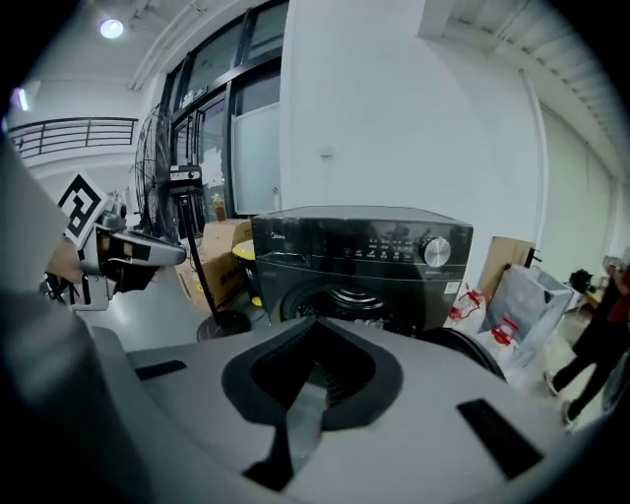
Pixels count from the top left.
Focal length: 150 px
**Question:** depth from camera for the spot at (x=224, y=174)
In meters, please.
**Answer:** Roughly 1.60 m.

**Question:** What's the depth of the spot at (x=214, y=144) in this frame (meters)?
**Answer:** Somewhere near 1.56 m.

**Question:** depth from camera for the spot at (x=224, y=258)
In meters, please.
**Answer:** 1.16 m.

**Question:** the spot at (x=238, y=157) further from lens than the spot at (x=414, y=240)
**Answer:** Yes.

